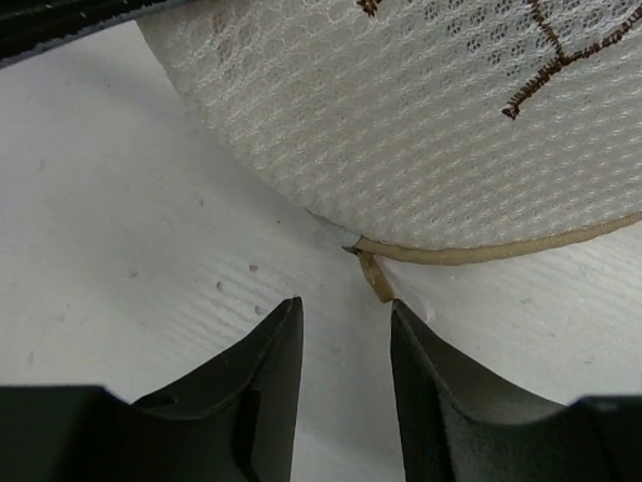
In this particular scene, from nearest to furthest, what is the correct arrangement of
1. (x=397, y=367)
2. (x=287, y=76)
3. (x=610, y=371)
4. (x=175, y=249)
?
(x=287, y=76) → (x=397, y=367) → (x=610, y=371) → (x=175, y=249)

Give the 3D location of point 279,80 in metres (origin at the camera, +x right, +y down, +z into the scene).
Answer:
(-0.008, -0.032, 0.100)

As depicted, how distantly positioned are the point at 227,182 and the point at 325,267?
5.2cm

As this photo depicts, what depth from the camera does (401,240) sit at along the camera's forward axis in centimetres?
13.0

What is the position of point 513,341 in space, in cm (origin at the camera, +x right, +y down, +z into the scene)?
(7.0, 3.7, 17.5)

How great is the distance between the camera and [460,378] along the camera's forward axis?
8.8cm

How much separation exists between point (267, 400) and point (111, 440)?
0.163ft

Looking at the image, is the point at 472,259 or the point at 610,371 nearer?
the point at 472,259

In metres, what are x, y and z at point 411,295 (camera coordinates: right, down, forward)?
(0.034, 0.020, 0.182)

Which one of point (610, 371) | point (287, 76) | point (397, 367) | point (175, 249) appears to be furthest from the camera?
point (175, 249)

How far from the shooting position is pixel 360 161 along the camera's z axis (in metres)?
0.11

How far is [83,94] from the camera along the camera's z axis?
21.1 centimetres

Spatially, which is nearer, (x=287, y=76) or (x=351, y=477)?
(x=287, y=76)

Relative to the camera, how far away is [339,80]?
9.9 cm

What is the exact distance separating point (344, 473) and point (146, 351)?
3.60 inches

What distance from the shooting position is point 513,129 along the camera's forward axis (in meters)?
0.10

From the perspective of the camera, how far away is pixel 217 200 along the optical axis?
0.651 ft

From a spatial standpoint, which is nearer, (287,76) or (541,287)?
(287,76)

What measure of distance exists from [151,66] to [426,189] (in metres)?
0.14

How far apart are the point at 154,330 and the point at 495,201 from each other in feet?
0.47

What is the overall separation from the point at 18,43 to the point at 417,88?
0.229 feet

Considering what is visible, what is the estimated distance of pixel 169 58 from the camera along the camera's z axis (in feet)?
0.30

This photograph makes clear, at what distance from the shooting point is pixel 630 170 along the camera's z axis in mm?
112
